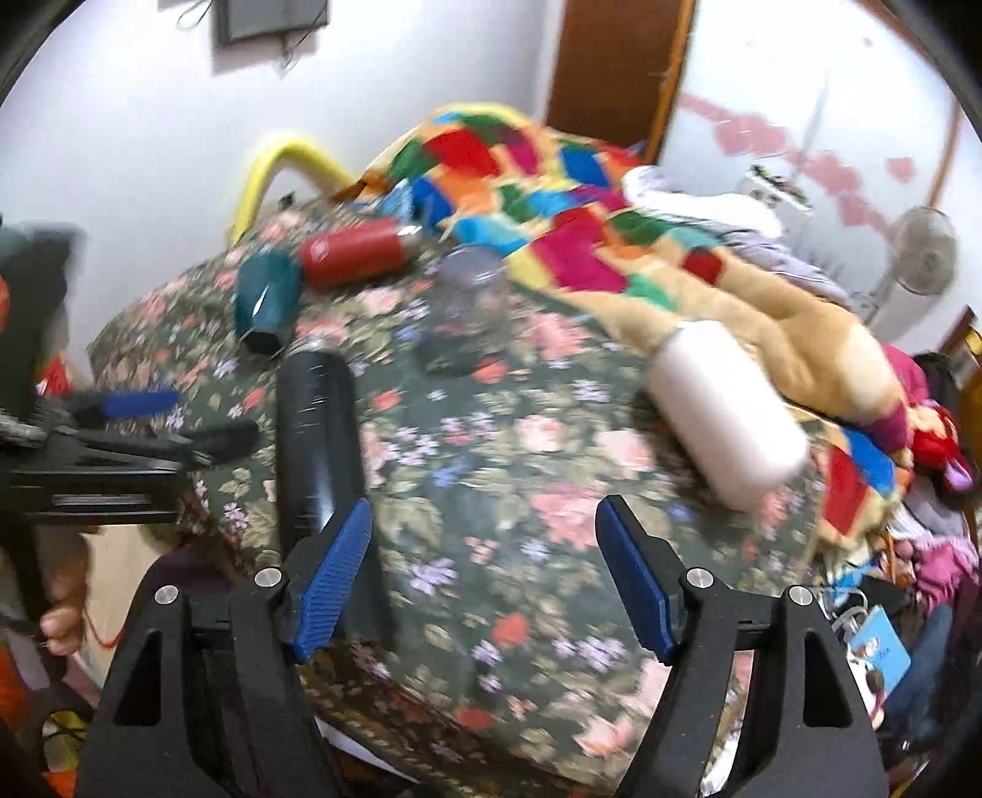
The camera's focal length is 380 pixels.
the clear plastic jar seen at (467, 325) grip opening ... 0.063 metres
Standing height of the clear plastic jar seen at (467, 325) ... 0.084 metres
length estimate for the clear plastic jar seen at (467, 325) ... 0.107 metres
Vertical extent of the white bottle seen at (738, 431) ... 0.084 metres
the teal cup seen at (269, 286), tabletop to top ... 0.068 metres
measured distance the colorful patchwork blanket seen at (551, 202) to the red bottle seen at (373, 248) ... 0.536 metres
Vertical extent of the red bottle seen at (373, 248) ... 0.054 metres
